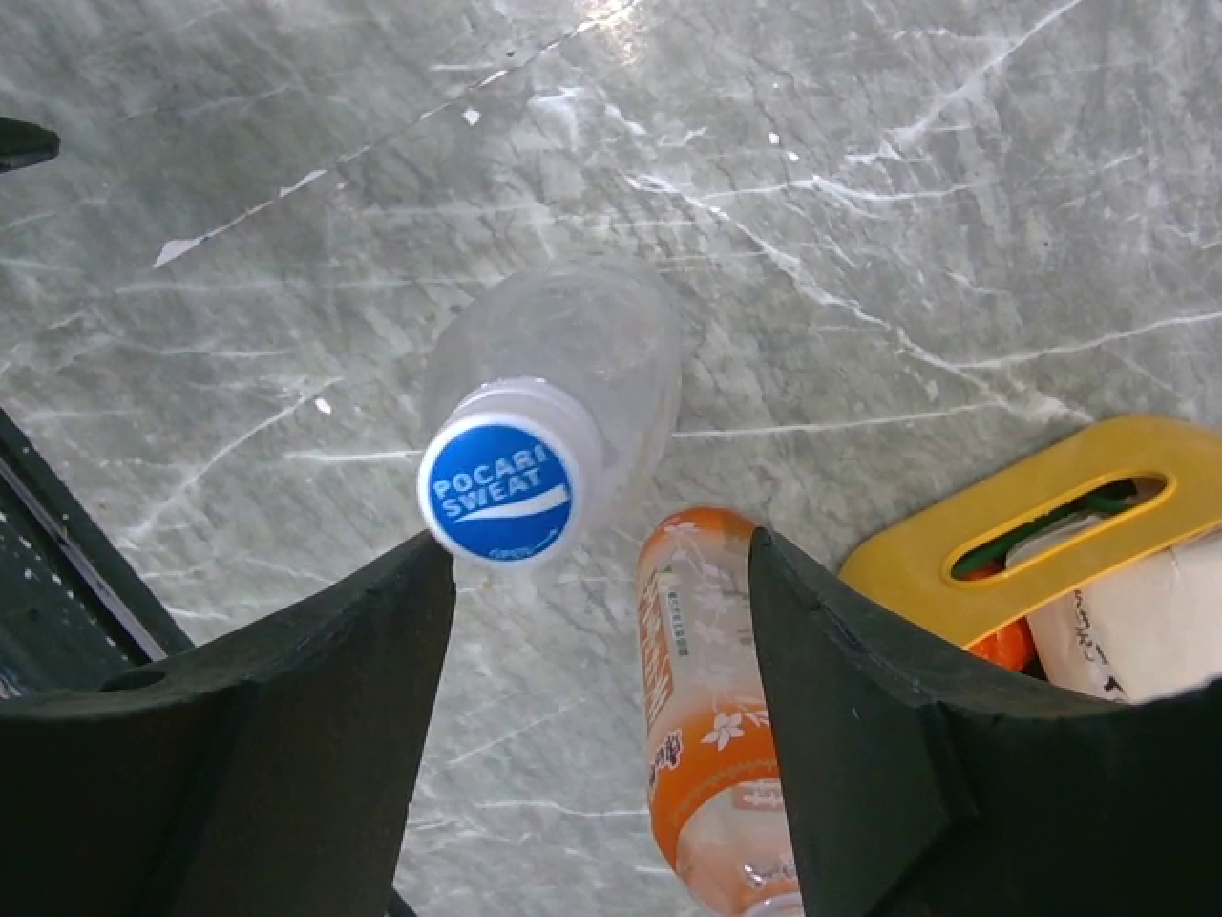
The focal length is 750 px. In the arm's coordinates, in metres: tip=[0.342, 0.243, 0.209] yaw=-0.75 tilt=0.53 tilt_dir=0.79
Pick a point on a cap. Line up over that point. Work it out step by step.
Cap: at (510, 463)
Where the gripper would land: (610, 348)
Offset right in the image ≈ -0.014 m
Offset up in the image ≈ 0.021 m (measured parallel to the ground, though from here the point appears below the landing spot)
Image right, in the arm's axes = (cos(yaw), sin(yaw)) = (cos(-0.75), sin(-0.75)) = (0.732, -0.682)
Image up, in the arm's axes = (-sin(yaw), cos(yaw)) = (0.682, 0.732)
Move = offset right × image right + offset up × image up = -0.014 × (0.732, -0.682) + 0.021 × (0.682, 0.732) = (0.004, 0.025) m
Target = tip + move = (0.342, 0.243) + (0.004, 0.025) = (0.346, 0.268) m
Distance to move = √(0.004² + 0.025²) = 0.025 m
Lined up to begin with (within 0.02 m)? 0.025 ≥ 0.02, so no
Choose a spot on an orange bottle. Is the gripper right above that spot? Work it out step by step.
Orange bottle: at (711, 755)
Where the gripper would land: (610, 348)
Offset right in the image ≈ 0.030 m
Offset up in the image ≈ -0.082 m
Image right, in the arm's axes = (cos(yaw), sin(yaw)) = (cos(-0.75), sin(-0.75)) = (0.732, -0.682)
Image up, in the arm's axes = (-sin(yaw), cos(yaw)) = (0.682, 0.732)
Move = offset right × image right + offset up × image up = 0.030 × (0.732, -0.682) + (-0.082) × (0.682, 0.732) = (-0.034, -0.080) m
Target = tip + move = (0.342, 0.243) + (-0.034, -0.080) = (0.308, 0.163) m
Distance to move = √((-0.034)² + (-0.080)²) = 0.087 m
Lined up (within 0.02 m)? 0.087 ≥ 0.02, so no
